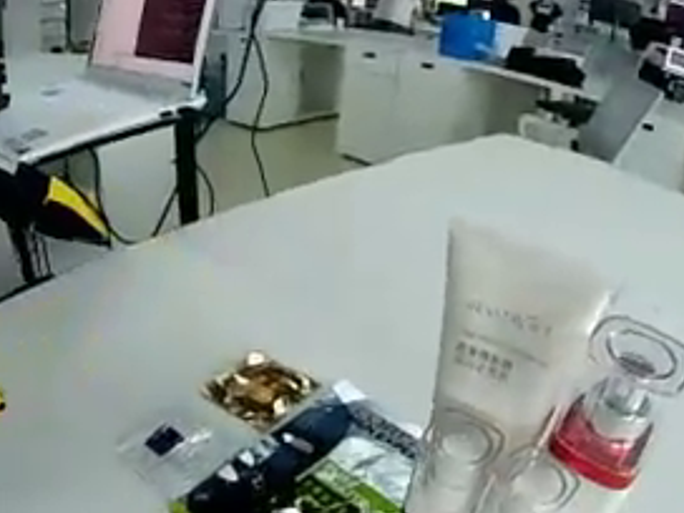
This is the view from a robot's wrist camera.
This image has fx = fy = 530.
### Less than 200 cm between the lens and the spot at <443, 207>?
Yes

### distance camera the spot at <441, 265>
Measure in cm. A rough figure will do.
56

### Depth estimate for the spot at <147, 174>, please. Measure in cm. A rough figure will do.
192

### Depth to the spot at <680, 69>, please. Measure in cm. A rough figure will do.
381

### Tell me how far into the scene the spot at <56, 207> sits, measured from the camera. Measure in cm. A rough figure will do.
27

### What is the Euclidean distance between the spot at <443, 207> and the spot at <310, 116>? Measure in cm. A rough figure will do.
324

